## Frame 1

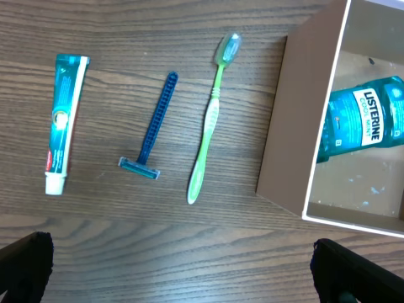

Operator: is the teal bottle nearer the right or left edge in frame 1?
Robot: right
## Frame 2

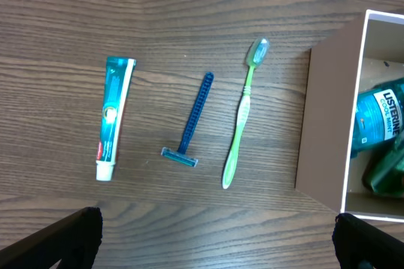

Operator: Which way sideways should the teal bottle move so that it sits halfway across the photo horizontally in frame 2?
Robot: left
